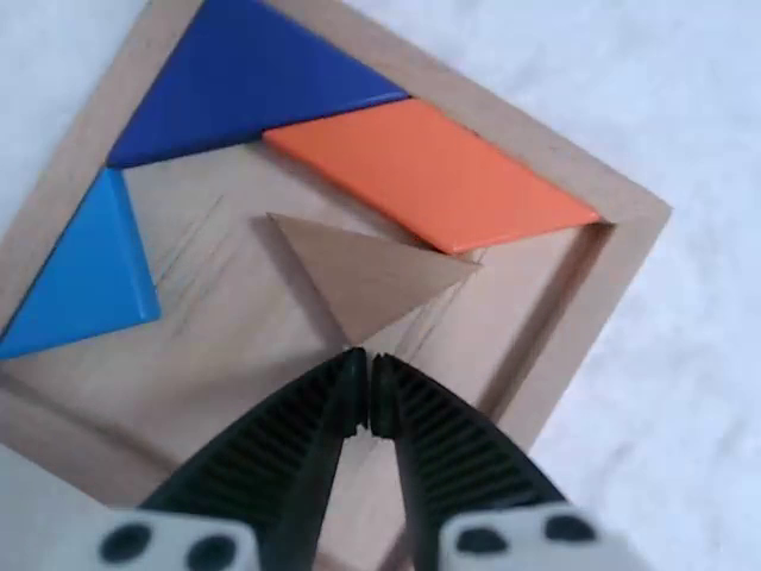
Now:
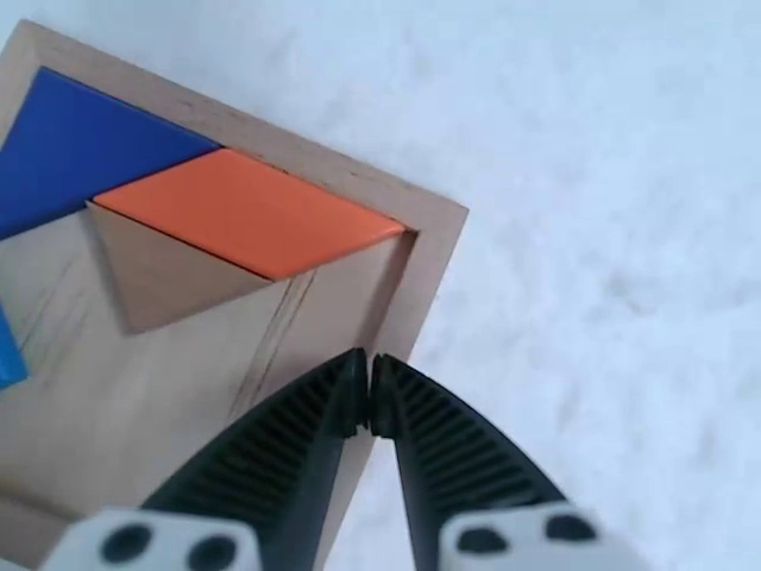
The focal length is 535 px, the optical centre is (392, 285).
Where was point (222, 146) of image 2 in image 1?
[411, 96]
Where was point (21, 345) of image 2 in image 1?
[157, 282]
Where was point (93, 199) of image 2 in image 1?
[263, 133]
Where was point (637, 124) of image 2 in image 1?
out of view
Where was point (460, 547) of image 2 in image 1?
on the gripper
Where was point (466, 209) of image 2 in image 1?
[670, 209]
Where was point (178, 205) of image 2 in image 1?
[355, 155]
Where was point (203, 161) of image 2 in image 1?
[389, 109]
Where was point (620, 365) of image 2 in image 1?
out of view
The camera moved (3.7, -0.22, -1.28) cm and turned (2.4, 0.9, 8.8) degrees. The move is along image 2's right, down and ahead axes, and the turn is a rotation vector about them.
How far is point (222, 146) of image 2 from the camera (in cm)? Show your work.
Same point in image 1: (411, 96)
Lens distortion: small
Without the rotation = (411, 96) rotated by (-2.4, -0.9, -8.8) degrees = (375, 121)
Shift in x = 375 - 222 = 153 px
Pixels from centre = 375 - 392 = -17 px
Depth = (focal length * move right - pixels from centre * move ahead) / shift = (535 * 3.7 - (-17) * (-1.28)) / 153 = (1979.5 - 21.76) / 153 = 1957.74 / 153 = 12.8 cm
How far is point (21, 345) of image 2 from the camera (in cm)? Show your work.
Same point in image 1: (157, 282)
Lens distortion: small
Without the rotation = (157, 282) rotated by (-2.4, -0.9, -8.8) degrees = (150, 341)
Shift in x = 150 - 21 = 129 px
Pixels from centre = 150 - 392 = -242 px
Depth = (focal length * move right - pixels from centre * move ahead) / shift = (535 * 3.7 - (-242) * (-1.28)) / 129 = (1979.5 - 309.76) / 129 = 1669.74 / 129 = 12.9 cm
